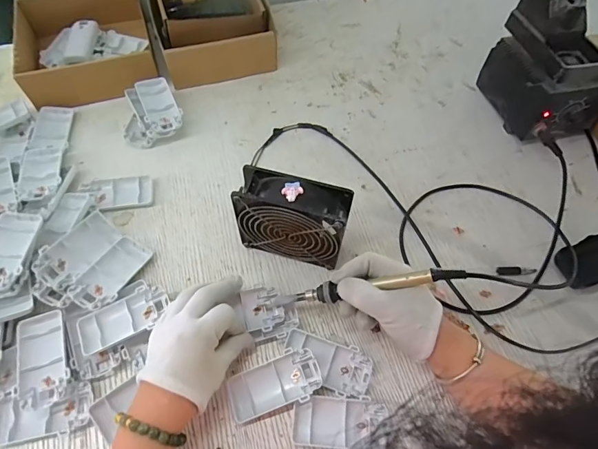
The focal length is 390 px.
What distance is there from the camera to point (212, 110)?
1.970 ft

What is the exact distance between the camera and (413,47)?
673mm

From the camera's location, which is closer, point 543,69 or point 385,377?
point 385,377

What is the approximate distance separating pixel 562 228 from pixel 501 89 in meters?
0.225

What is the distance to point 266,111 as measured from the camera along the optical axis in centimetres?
60.4

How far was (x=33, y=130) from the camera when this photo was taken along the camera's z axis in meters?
0.563

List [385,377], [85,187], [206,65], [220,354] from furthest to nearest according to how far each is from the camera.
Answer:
1. [206,65]
2. [85,187]
3. [385,377]
4. [220,354]

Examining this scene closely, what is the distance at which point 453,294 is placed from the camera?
0.463 meters

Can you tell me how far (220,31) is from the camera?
24.32 inches

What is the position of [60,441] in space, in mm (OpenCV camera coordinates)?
(-236, 214, 386)

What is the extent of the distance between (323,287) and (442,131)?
1.100 ft

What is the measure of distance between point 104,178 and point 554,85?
0.611 m

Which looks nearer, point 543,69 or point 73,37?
point 543,69

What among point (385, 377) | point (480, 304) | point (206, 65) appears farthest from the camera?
point (206, 65)

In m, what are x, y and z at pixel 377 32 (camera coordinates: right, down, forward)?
(0.139, -0.342, 0.697)

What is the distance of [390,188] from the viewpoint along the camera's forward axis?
53.9 centimetres

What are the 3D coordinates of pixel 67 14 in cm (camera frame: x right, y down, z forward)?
(-39.4, -35.7, 66.5)

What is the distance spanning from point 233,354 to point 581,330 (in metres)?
0.396

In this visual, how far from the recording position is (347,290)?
39.0 cm

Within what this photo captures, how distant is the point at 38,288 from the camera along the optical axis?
42.6cm

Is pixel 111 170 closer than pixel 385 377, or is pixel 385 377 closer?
pixel 385 377

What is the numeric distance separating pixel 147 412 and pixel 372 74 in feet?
1.873

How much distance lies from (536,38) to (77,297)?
66.1 centimetres
